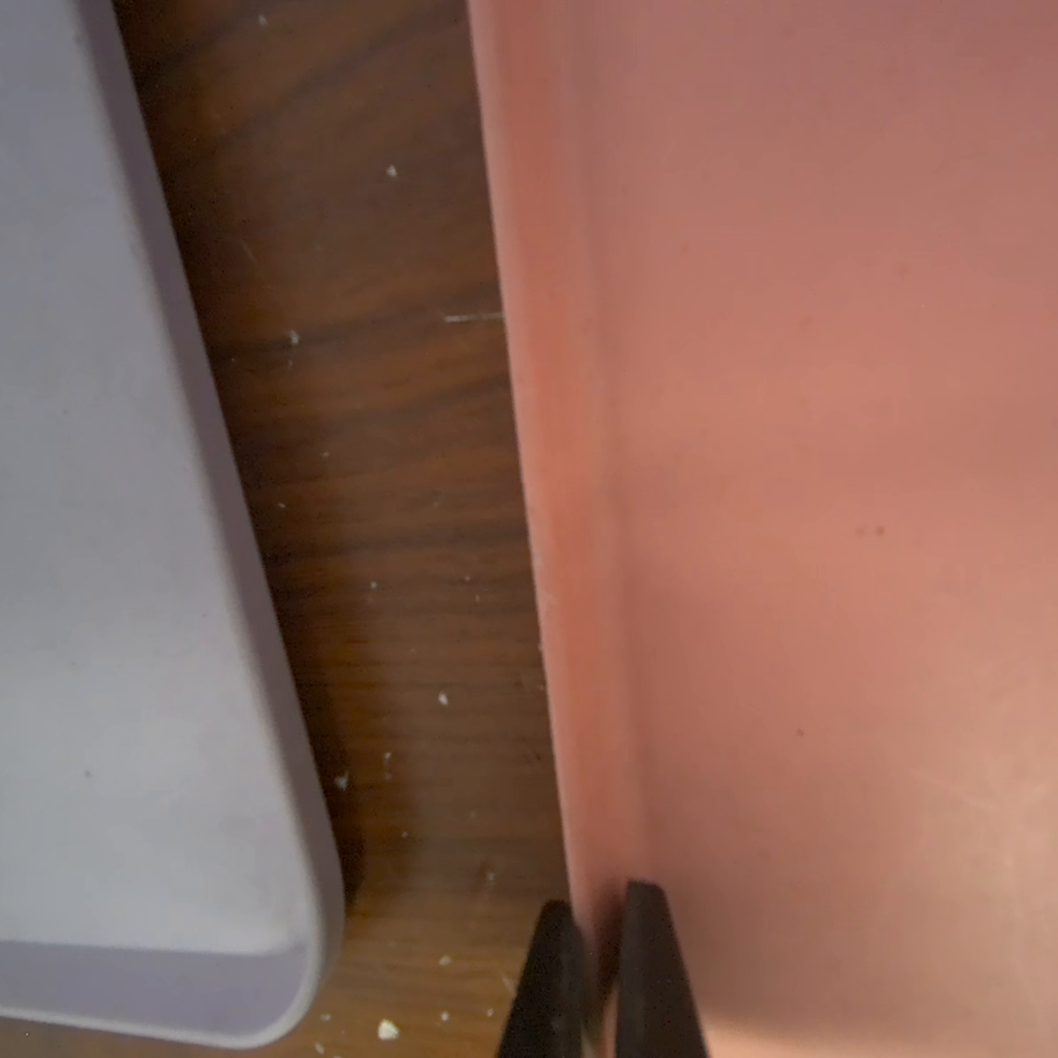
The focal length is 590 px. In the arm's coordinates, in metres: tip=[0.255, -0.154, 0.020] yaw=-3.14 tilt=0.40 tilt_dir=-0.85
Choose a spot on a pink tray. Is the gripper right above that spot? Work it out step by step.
Pink tray: pixel (962, 284)
Where the gripper would land: (576, 851)
Error right in the picture ≈ 0.049 m
Error up in the picture ≈ 0.082 m
Picture right, in the arm's axes = (cos(yaw), sin(yaw)) = (cos(-3.14), sin(-3.14)) = (-1.000, -0.002)
Picture up, in the arm's axes = (-sin(yaw), cos(yaw)) = (0.002, -1.000)
Move = error right × picture right + error up × picture up = 0.049 × (-1.000, -0.002) + 0.082 × (0.002, -1.000) = (-0.049, -0.082) m
Goal = tip + move = (0.255, -0.154) + (-0.049, -0.082) = (0.206, -0.236) m
Length of the move = √((-0.049)² + (-0.082)²) = 0.096 m
Lined up (within 0.02 m)? 0.096 ≥ 0.02, so no
